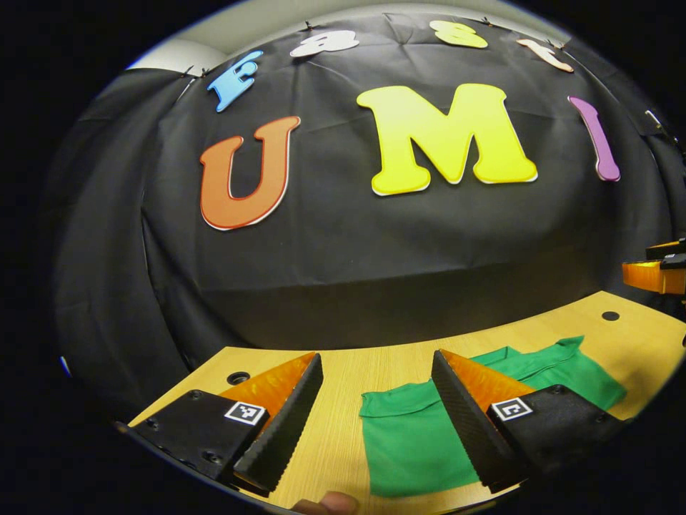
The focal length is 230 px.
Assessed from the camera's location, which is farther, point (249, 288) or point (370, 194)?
point (249, 288)

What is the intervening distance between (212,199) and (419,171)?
1.543ft

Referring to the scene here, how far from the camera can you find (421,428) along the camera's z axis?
0.612 feet

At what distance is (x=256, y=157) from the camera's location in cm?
46.2

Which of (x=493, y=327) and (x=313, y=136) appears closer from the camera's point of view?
(x=493, y=327)

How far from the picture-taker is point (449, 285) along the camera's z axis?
1.240 ft

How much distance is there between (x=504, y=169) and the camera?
1.043 ft

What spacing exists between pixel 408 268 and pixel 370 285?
77 millimetres

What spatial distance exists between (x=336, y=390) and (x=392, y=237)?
313 mm

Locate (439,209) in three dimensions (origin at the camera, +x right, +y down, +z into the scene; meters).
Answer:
(0.168, -0.098, 0.368)

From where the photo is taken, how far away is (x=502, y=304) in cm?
37.0

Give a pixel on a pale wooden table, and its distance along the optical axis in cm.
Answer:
(352, 372), 36.0 cm

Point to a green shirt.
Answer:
(416, 436)

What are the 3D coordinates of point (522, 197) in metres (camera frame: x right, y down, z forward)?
(0.328, -0.135, 0.315)

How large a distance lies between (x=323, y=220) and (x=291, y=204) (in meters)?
0.081

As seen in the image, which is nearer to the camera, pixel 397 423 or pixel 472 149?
pixel 397 423

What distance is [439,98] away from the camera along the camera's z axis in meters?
0.340

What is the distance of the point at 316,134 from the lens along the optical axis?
43.2 cm

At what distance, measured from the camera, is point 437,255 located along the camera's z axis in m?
0.373
